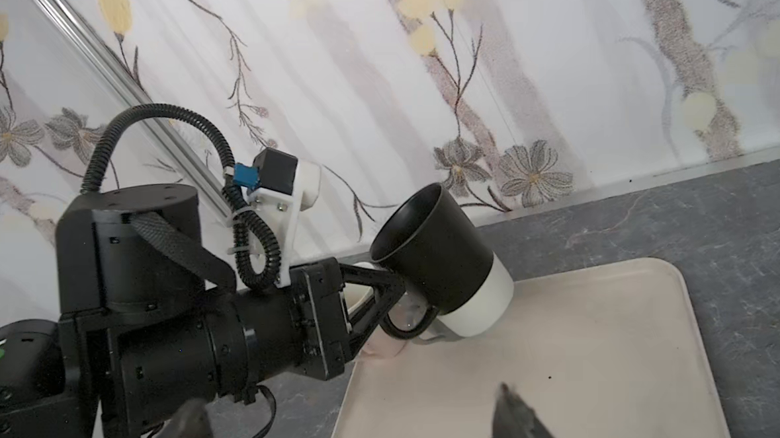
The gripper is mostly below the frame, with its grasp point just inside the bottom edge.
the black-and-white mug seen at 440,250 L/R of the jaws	Right
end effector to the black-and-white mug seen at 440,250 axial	227 mm
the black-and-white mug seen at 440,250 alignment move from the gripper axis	Right: 73 mm, then down: 117 mm
